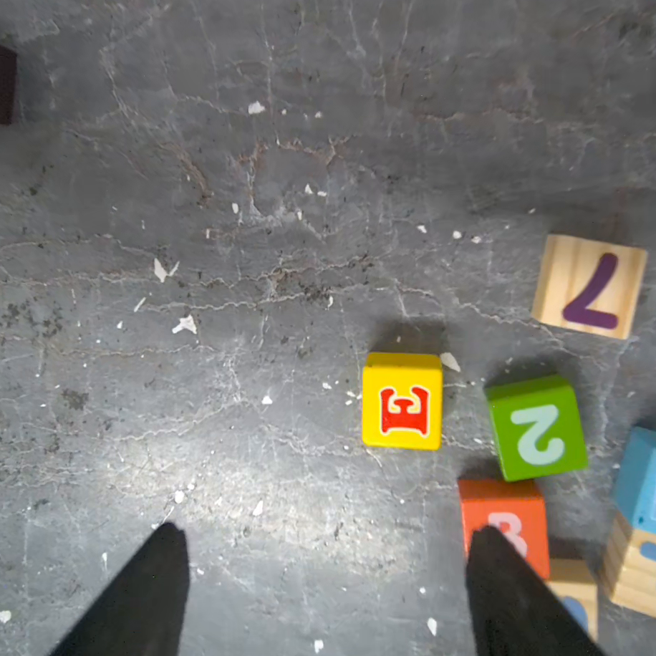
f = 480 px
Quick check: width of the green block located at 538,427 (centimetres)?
3.0 centimetres.
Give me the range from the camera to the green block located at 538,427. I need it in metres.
0.173 metres.
